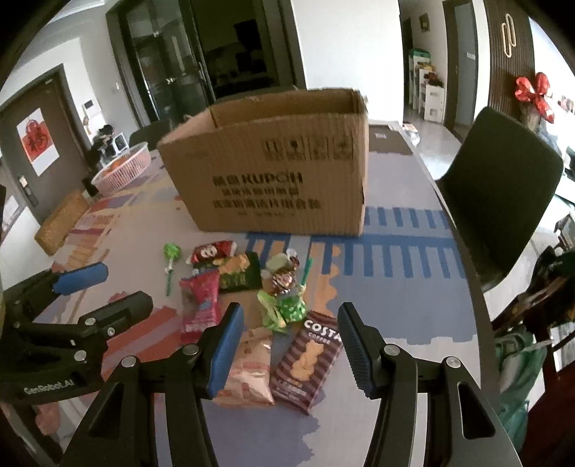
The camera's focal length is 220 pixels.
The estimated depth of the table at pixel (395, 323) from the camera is 7.3 inches.
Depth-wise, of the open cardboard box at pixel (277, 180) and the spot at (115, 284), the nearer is the open cardboard box at pixel (277, 180).
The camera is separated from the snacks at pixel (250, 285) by 9.2 inches.
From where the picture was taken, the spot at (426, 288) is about 7.9 inches away.
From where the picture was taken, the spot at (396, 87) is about 37.0 inches away.
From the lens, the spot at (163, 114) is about 58.5 inches away.
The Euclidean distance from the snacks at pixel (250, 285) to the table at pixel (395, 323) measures 6.1 inches.
